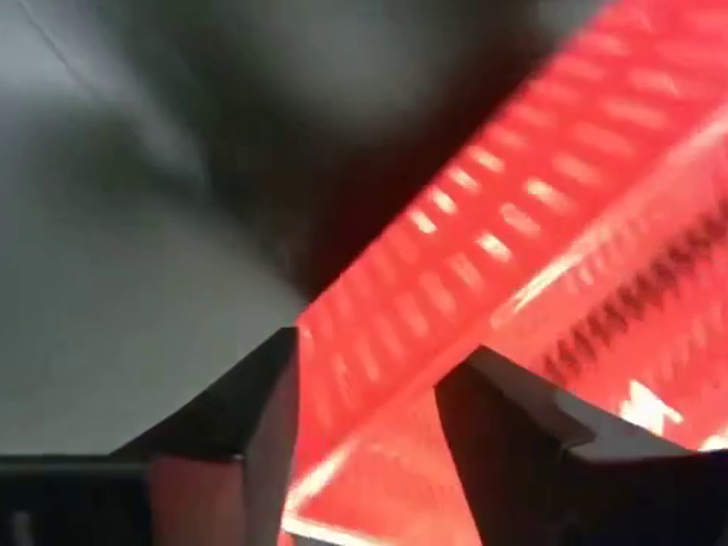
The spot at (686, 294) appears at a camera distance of 168 millimeters.
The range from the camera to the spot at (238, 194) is 140 millimeters.
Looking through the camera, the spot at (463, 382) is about 87 millimeters away.
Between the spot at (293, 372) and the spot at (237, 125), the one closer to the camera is the spot at (293, 372).
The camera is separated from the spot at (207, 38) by 123 millimeters.
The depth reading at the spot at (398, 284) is 107 millimeters.
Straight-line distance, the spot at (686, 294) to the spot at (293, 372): 142 millimeters.
